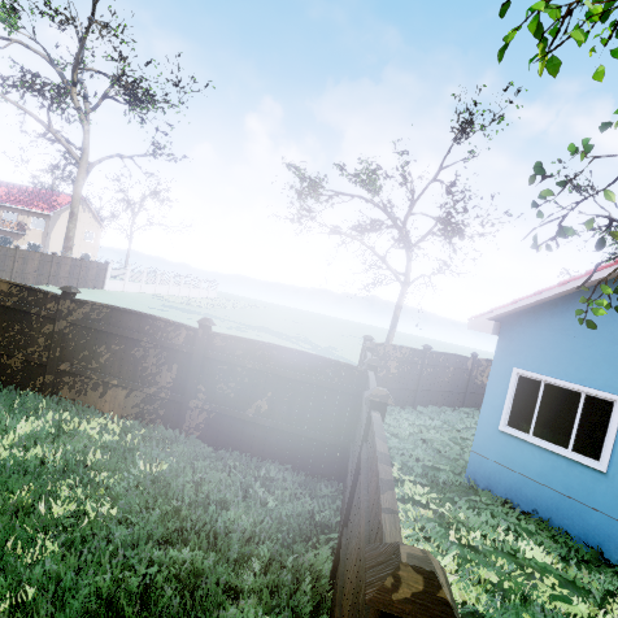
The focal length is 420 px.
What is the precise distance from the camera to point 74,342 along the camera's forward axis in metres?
8.62

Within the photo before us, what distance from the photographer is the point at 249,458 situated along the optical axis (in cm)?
804

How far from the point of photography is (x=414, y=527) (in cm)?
712

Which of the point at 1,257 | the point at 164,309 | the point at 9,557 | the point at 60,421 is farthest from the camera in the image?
the point at 164,309

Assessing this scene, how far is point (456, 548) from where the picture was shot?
22.3ft

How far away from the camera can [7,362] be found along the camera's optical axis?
883 centimetres

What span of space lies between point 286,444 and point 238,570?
3274mm

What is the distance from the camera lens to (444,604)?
146 cm

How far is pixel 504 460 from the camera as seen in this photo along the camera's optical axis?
29.9 feet

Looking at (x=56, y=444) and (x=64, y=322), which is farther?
(x=64, y=322)

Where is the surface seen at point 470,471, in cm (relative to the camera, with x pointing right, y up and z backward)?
(367, -373, -964)

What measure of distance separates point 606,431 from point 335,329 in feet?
161

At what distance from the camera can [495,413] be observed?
9415 millimetres

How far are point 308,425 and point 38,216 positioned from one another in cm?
5417

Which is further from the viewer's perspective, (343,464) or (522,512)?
(522,512)

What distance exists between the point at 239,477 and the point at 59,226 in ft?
178

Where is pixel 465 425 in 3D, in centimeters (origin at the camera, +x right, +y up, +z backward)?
(558, -418, -1515)

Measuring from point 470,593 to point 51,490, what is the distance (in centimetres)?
572

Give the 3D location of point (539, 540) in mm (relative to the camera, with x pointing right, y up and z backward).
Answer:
(4081, -4129, -7554)

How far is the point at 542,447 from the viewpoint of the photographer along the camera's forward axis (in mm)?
8592

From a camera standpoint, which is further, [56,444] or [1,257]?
[1,257]

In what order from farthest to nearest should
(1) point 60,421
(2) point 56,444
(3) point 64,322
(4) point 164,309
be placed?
(4) point 164,309, (3) point 64,322, (1) point 60,421, (2) point 56,444

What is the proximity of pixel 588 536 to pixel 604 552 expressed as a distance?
0.97 feet
